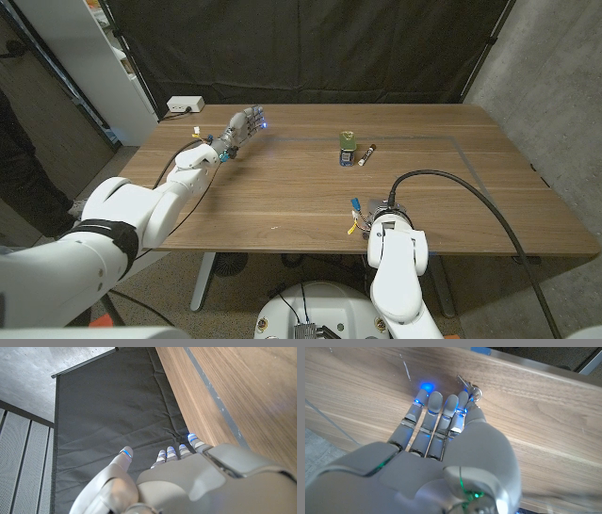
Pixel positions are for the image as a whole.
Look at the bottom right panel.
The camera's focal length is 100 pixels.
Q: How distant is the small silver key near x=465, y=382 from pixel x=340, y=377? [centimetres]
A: Looks like 22.4 centimetres.
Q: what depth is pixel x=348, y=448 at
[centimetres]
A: I'd estimate 54.3 centimetres.
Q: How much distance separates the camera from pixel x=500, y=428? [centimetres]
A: Its depth is about 18.7 centimetres.
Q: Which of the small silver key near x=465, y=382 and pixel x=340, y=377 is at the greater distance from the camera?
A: The more distant is pixel x=340, y=377.
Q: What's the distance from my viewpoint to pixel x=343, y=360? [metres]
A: Pixel x=343, y=360 sits about 0.156 metres away.
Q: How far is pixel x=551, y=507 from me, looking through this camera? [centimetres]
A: Roughly 50.1 centimetres.
